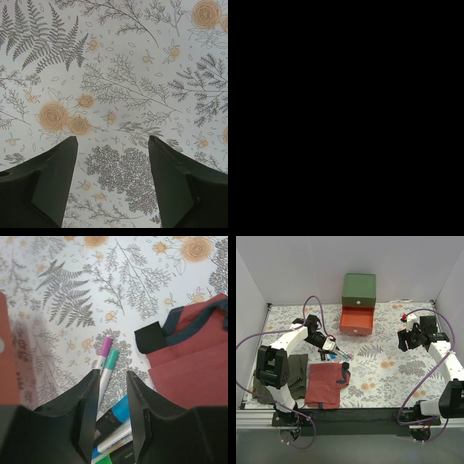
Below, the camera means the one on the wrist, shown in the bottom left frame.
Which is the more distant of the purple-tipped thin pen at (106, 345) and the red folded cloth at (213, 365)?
the purple-tipped thin pen
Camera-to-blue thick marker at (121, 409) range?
26.0 centimetres
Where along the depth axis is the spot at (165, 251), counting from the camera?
28.8 centimetres
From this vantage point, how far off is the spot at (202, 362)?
22.9 centimetres
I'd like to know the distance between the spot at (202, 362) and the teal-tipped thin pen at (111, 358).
12.5 centimetres
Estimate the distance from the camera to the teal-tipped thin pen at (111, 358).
28.1 centimetres
